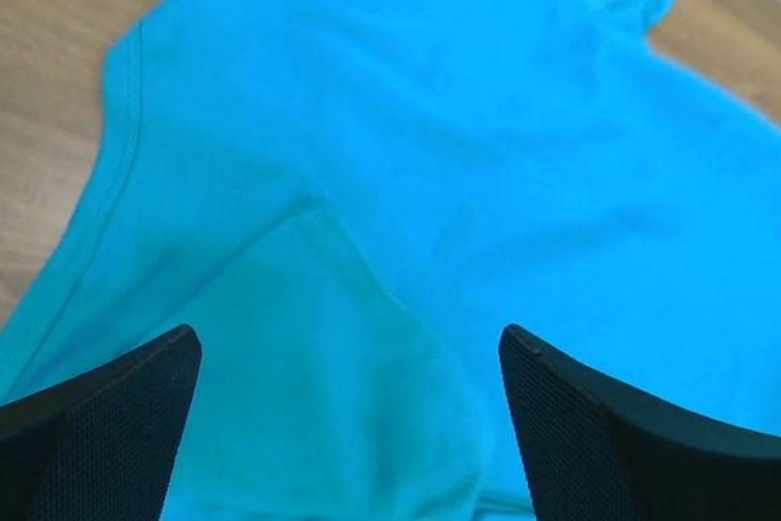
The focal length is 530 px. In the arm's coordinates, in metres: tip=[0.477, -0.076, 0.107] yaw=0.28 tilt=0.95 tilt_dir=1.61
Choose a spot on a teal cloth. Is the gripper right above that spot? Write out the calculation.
Teal cloth: pixel (385, 150)
Going straight down, the gripper lands at: (294, 321)
Error right in the picture ≈ 0.042 m
Error up in the picture ≈ 0.077 m
Picture right, in the arm's axes = (cos(yaw), sin(yaw)) = (cos(0.28), sin(0.28)) = (0.961, 0.276)
Picture up, in the arm's axes = (-sin(yaw), cos(yaw)) = (-0.276, 0.961)
Move = error right × picture right + error up × picture up = 0.042 × (0.961, 0.276) + 0.077 × (-0.276, 0.961) = (0.019, 0.086) m
Goal = tip + move = (0.477, -0.076) + (0.019, 0.086) = (0.496, 0.010) m
Length of the move = √(0.019² + 0.086²) = 0.088 m
Lined up (within 0.02 m)? 0.088 ≥ 0.02, so no
